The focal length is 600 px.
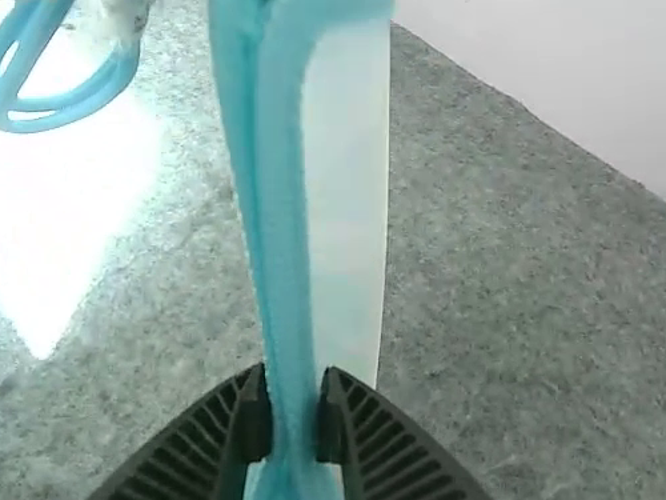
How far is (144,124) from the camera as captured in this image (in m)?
0.341

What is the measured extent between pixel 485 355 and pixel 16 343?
0.216 m

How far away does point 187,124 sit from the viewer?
13.62 inches

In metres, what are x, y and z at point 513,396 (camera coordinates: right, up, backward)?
(0.084, -0.068, -0.276)

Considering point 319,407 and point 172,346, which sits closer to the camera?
point 319,407

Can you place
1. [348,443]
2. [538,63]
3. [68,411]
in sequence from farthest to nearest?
[538,63]
[68,411]
[348,443]

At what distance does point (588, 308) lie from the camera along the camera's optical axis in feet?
0.997

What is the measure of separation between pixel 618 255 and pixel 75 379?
10.98 inches

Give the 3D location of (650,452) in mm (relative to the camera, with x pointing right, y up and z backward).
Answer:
(143, -91, -267)

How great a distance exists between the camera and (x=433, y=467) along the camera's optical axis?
0.313 ft

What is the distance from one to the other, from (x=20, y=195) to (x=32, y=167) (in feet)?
0.059

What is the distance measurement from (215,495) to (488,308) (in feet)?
0.763

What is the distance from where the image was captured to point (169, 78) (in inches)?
14.24

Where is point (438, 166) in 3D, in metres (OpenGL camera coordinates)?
(0.062, 0.049, -0.351)

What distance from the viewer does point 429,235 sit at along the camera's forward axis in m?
0.326

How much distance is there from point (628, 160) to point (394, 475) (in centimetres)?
35.0

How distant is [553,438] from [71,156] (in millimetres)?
279

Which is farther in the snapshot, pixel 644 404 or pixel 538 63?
pixel 538 63

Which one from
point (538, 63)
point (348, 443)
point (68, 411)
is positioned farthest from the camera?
point (538, 63)

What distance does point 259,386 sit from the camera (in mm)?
124

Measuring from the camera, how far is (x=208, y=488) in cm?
9.1

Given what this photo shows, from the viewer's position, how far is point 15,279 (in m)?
0.285

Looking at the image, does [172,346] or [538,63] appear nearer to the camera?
[172,346]
